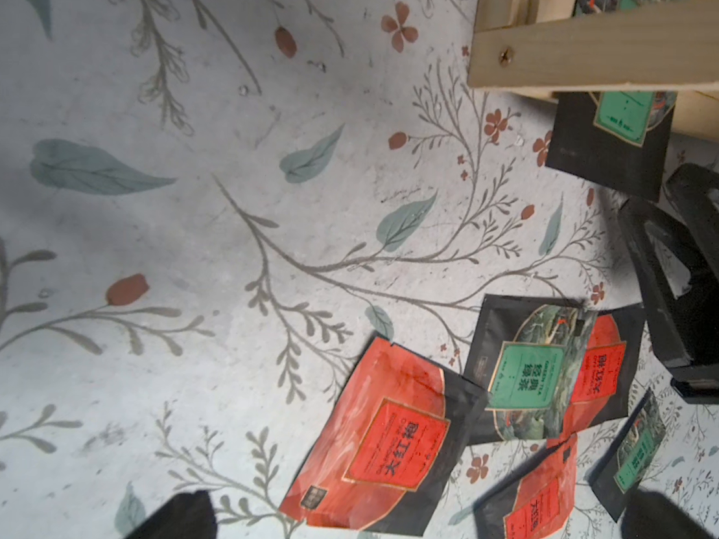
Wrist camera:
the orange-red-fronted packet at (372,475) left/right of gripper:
Left
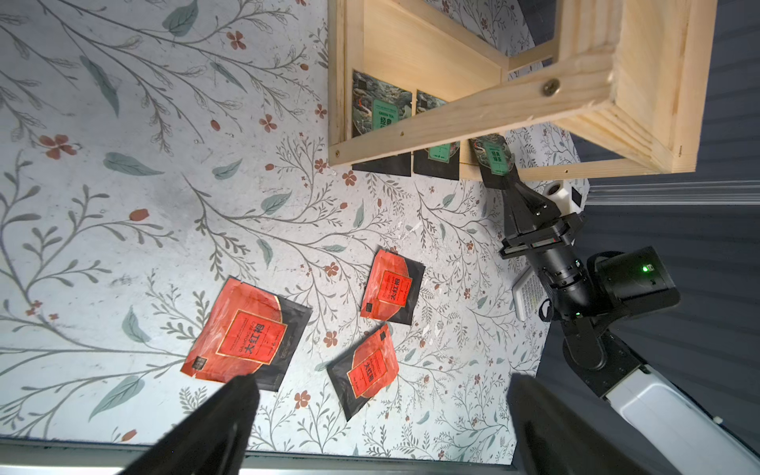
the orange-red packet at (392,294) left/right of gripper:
Right
